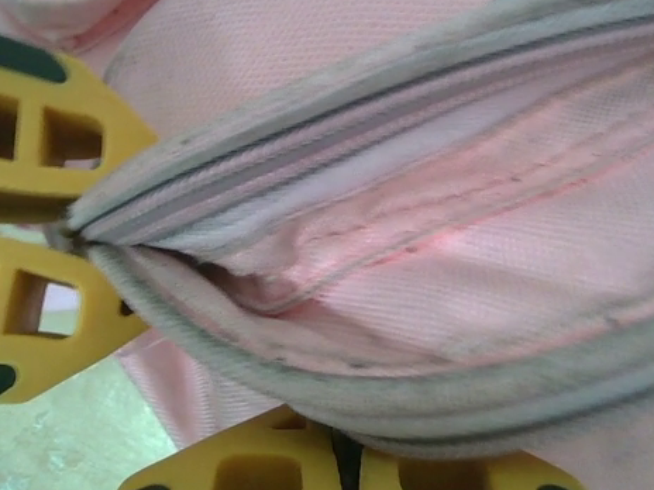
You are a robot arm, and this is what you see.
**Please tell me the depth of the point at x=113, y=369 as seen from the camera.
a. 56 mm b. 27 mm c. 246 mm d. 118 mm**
c.

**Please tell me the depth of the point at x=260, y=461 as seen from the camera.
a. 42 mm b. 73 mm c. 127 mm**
b.

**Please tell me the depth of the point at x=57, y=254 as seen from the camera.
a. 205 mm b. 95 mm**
b.

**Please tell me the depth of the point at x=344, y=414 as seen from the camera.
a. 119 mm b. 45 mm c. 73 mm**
c.

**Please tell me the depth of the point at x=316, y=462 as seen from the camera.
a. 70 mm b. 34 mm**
a.

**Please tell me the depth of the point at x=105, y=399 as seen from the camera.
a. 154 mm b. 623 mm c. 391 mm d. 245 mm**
d.

